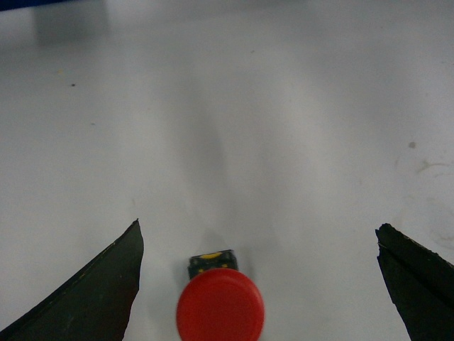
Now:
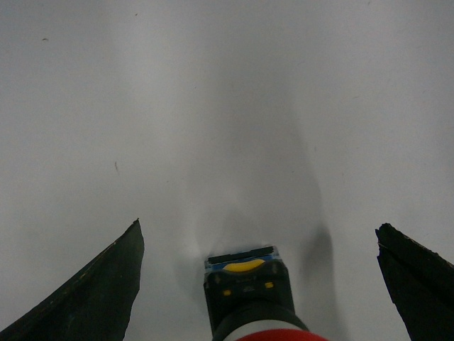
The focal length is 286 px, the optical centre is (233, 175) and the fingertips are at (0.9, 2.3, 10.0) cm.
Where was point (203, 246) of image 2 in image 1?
[189, 250]
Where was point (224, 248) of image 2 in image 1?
[203, 250]
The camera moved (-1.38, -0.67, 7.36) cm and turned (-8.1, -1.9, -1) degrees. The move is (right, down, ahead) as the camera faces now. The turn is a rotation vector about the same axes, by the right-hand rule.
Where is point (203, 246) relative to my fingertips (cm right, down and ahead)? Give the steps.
In image 1: (189, 250)
Lens distortion: small
Without the rotation = (189, 250) rotated by (8.1, 1.9, 1) degrees = (199, 207)
Parallax in y = 207 − 246 = -39 px
Pixels from centre = 207 − 175 = 32 px
Depth = (focal length × move down − pixels from centre × move ahead) / parallax = (286 × (-0.67) − 32 × 7.36) / (-39) = (-191.62 − 235.52) / (-39) = -427.14 / (-39) = 11.0 cm
Right of the camera = (x − centre x) × depth / focal length = (203 − 233) × 11.0 / 286 = -1.2 cm
Down from the camera = (y − centre y) × depth / focal length = (246 − 175) × 11.0 / 286 = 2.7 cm
From the fingertips = (right, down, depth) − fingertips = (-1.2, 2.7, 11.0) − (0.9, 2.3, 10.0) = (-2.1, 0.4, 1.0) cm
Between the fingers? maybe
